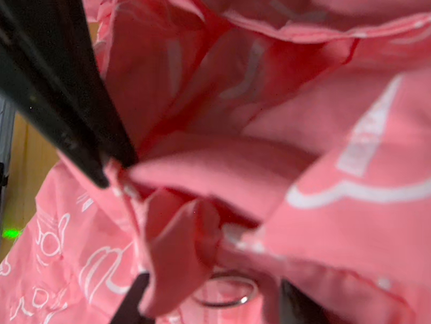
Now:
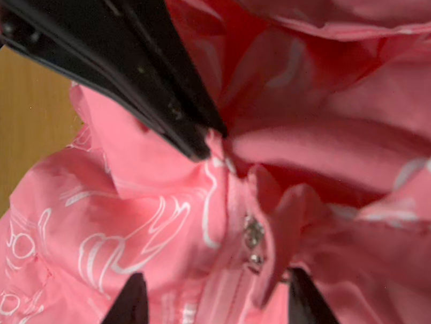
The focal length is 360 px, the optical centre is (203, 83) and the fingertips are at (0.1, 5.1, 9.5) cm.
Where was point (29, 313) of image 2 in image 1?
[54, 309]
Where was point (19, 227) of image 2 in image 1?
[46, 226]
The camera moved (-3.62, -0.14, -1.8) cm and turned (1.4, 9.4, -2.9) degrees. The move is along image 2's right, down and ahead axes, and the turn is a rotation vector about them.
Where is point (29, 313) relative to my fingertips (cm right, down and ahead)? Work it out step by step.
In image 1: (54, 309)
Lens distortion: small
Without the rotation = (54, 309) rotated by (-1.4, -9.4, 2.9) degrees = (-38, 333)
Parallax in x = -38 − 29 = -67 px
Pixels from centre = -38 − 203 = -241 px
Depth = (focal length × move right − pixels from centre × move ahead) / parallax = (360 × (-3.62) − (-241) × (-1.8)) / (-67) = (-1303.2 − 433.8) / (-67) = -1737 / (-67) = 25.9 cm
Right of the camera ≈ -12.5 cm
Down from the camera ≈ 15.5 cm
From the fingertips = (right, down, depth) − fingertips = (-12.5, 15.5, 25.9) − (0.1, 5.1, 9.5) = (-12.6, 10.4, 16.4) cm
Would closing now pinch that exact spot? no
